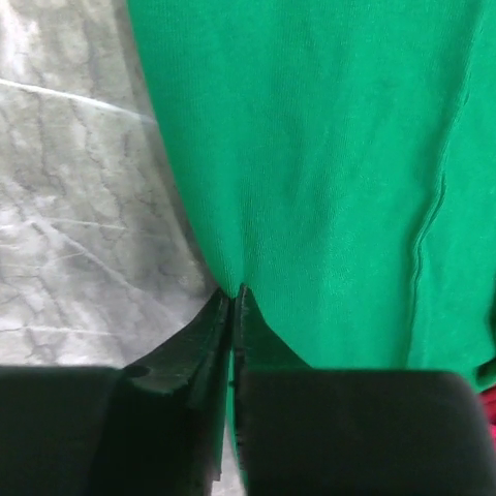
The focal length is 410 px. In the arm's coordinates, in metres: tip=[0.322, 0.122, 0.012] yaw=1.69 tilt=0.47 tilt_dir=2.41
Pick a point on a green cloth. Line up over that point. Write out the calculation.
Green cloth: at (369, 152)
Spot straight below the gripper: (232, 295)
Error right in the picture ≈ 0.050 m
Error up in the picture ≈ 0.048 m
Picture right, in the arm's axes = (cos(yaw), sin(yaw)) = (cos(1.69), sin(1.69)) = (-0.119, 0.993)
Picture up, in the arm's axes = (-sin(yaw), cos(yaw)) = (-0.993, -0.119)
Move = error right * picture right + error up * picture up = 0.050 * (-0.119, 0.993) + 0.048 * (-0.993, -0.119) = (-0.054, 0.044) m
Target = tip + move = (0.322, 0.122) + (-0.054, 0.044) = (0.268, 0.166) m
Distance to move = sqrt((-0.054)^2 + 0.044^2) = 0.070 m
Lined up before moving (within 0.02 m)? 0.070 >= 0.02, so no
